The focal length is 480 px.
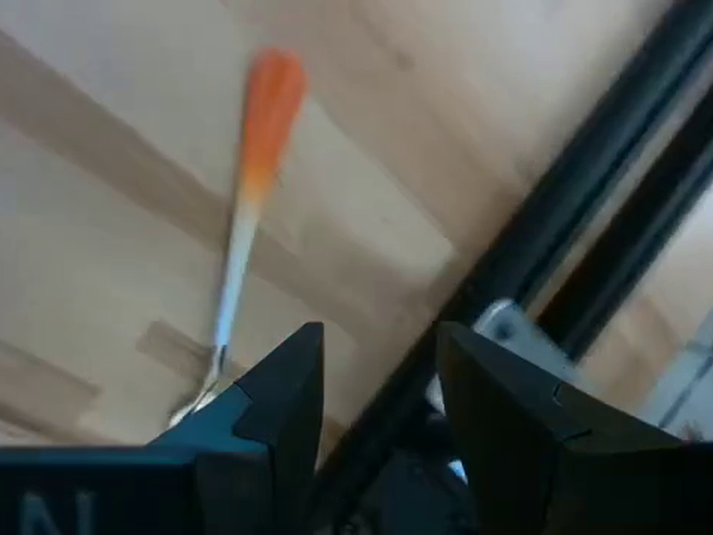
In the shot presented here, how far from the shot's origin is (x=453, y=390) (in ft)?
0.32

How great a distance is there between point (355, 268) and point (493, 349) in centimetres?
10.0

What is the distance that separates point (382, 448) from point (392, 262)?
7.6cm

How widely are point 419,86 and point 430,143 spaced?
0.069ft

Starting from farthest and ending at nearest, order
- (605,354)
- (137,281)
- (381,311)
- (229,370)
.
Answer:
(605,354)
(381,311)
(229,370)
(137,281)

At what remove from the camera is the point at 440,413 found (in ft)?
0.66

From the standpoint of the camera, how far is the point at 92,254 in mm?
146

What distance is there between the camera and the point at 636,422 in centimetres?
6.5

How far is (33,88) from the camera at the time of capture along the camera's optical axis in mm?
128

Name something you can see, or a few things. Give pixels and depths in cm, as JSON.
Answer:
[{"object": "coral-handled fork", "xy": [251, 177], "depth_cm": 15.9}, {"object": "black frame rail", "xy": [646, 213], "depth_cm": 22.2}]

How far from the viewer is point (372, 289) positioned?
0.630 feet

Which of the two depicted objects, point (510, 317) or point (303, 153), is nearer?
point (303, 153)

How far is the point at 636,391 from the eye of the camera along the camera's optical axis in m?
0.27

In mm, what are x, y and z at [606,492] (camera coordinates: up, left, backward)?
(-25, -27, -53)

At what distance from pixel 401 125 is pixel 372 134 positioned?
0.01m

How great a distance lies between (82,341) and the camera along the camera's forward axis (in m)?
0.15

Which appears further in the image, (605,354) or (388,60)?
(605,354)

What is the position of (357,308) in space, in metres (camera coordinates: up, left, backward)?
(-0.016, 0.000, -0.192)
